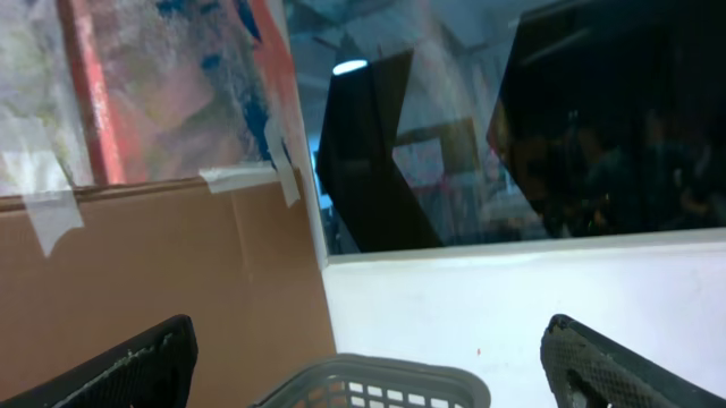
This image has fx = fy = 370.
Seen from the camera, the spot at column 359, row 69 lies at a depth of 0.76 meters.
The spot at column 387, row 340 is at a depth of 0.81 meters.
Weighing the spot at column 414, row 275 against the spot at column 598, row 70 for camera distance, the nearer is the spot at column 598, row 70.
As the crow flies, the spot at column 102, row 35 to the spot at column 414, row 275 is 0.65 meters.
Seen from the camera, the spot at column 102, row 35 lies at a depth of 0.50 meters.
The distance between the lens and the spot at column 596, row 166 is 0.61 meters.
